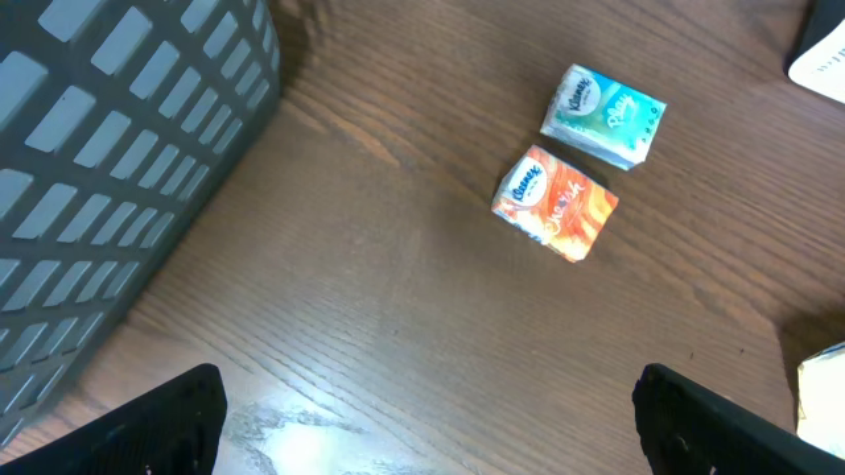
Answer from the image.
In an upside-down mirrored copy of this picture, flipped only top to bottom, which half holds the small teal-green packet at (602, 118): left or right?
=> right
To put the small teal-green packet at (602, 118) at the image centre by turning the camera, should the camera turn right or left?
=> right
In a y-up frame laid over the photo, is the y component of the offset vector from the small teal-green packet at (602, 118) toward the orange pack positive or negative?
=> negative
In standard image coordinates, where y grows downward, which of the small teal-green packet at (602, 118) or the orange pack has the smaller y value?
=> the small teal-green packet
